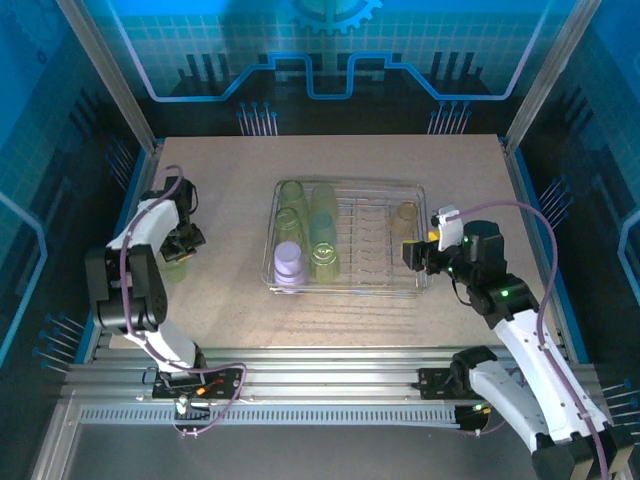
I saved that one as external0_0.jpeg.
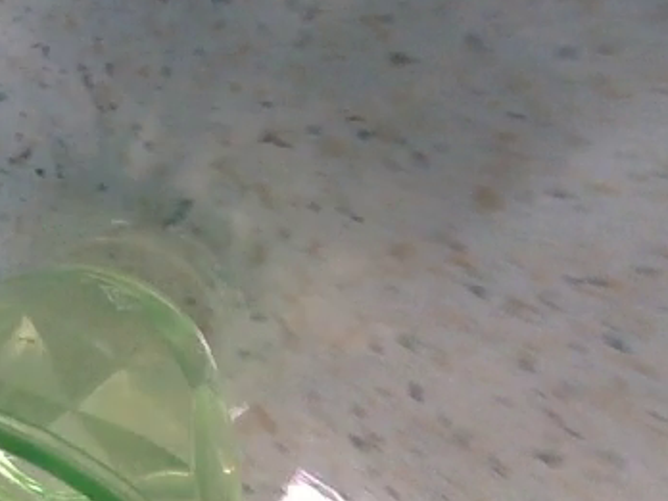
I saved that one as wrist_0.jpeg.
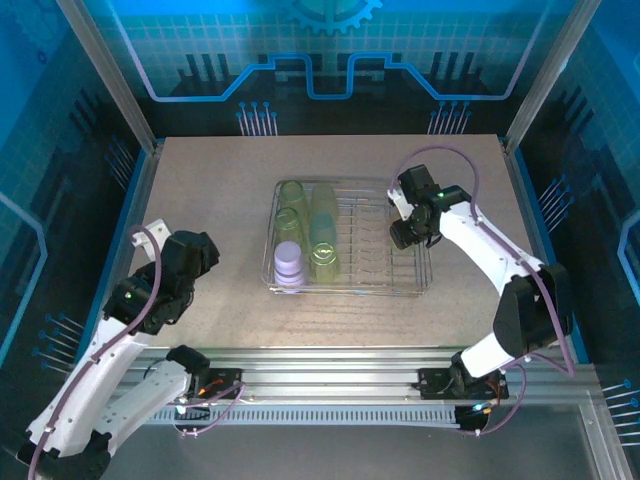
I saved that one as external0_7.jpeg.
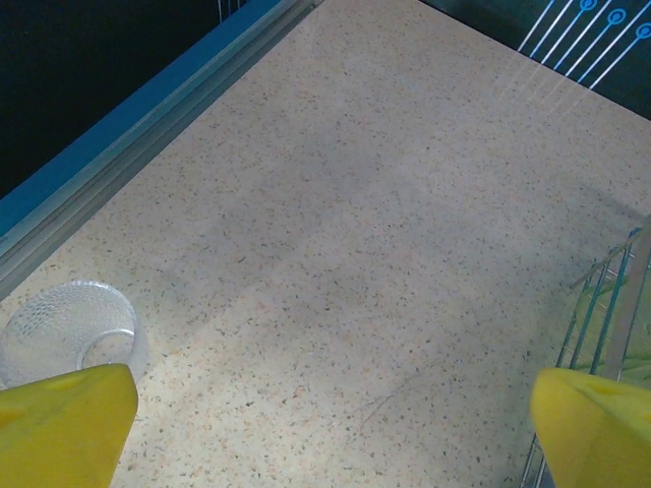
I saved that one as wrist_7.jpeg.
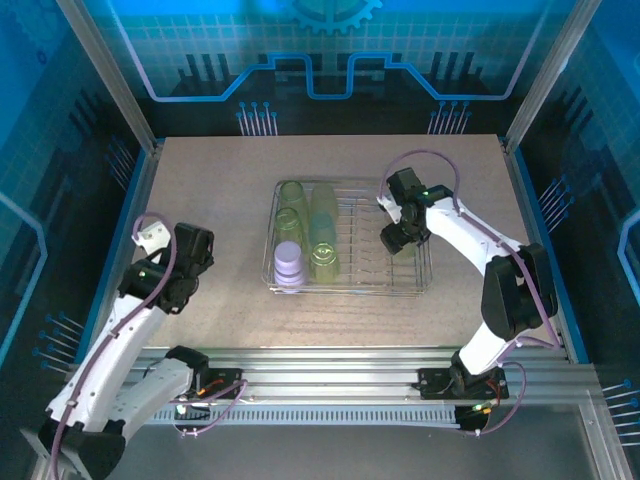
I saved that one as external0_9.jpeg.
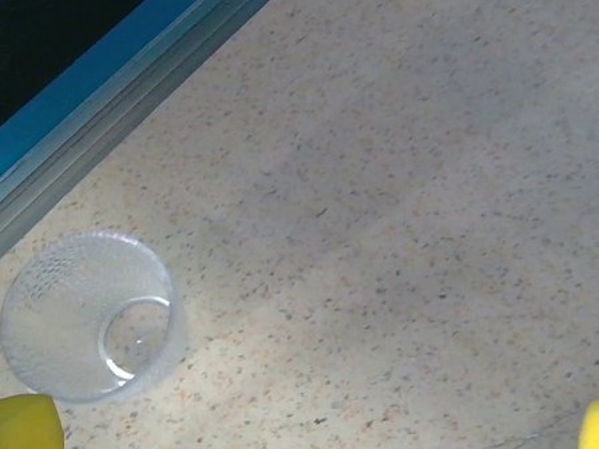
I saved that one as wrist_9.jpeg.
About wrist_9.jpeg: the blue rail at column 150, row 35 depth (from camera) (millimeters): 377
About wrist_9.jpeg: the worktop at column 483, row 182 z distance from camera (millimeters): 322
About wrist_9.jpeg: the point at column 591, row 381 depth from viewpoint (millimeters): 278
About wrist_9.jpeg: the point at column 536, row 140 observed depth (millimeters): 331
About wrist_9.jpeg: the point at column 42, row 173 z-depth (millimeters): 339
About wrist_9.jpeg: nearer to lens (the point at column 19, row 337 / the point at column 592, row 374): point at column 19, row 337
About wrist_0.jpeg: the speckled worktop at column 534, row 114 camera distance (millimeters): 135
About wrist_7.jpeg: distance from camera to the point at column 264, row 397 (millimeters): 303
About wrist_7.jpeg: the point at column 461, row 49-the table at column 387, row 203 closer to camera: table at column 387, row 203
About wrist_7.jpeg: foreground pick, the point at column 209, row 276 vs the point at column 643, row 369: point at column 643, row 369
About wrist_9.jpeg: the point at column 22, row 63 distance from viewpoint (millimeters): 342
